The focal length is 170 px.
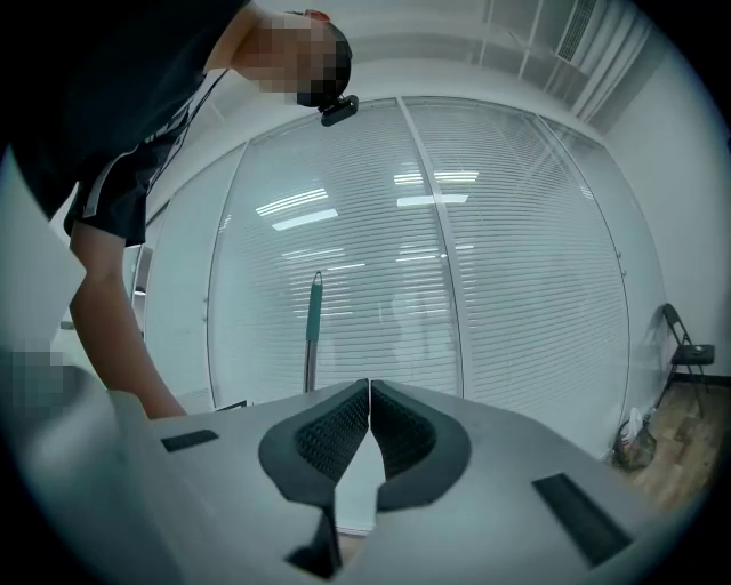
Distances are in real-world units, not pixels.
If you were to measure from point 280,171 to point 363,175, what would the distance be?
1.435 feet

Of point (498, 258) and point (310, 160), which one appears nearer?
point (498, 258)

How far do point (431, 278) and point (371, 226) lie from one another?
10.31 inches

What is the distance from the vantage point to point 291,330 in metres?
0.557

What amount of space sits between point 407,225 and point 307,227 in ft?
1.189

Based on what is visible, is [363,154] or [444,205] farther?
[363,154]

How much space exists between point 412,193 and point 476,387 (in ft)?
2.242

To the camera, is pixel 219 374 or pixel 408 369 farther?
pixel 219 374

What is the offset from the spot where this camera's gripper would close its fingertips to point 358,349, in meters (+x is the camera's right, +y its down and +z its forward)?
(-0.020, 0.122, 0.408)

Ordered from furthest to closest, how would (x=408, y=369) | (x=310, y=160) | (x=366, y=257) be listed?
(x=310, y=160) → (x=366, y=257) → (x=408, y=369)

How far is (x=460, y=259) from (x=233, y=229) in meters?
0.975

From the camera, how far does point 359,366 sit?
1.659 feet

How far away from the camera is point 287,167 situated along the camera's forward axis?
691 mm

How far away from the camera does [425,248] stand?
1.733 feet

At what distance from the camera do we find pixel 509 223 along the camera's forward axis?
49.4 cm

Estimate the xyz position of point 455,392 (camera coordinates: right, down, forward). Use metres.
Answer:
(0.268, 0.305, 0.449)

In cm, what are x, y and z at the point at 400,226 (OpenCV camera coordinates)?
(11.2, -21.9, 55.3)

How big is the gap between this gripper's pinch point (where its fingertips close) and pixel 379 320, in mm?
414

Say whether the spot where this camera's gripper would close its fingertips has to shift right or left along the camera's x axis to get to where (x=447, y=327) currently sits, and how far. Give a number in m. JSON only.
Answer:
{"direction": "right", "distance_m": 0.246}

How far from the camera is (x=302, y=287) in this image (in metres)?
0.575

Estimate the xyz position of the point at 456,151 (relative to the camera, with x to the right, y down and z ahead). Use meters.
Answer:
(0.384, -0.604, 0.571)

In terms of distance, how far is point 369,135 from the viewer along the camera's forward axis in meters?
0.650

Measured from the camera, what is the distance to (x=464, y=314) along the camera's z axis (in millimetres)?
477

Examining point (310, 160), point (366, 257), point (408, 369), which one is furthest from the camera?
point (310, 160)

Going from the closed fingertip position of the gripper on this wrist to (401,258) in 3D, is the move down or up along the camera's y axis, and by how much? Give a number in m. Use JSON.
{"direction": "up", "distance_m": 0.159}

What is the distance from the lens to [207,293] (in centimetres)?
65.1

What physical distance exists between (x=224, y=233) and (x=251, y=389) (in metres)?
0.729
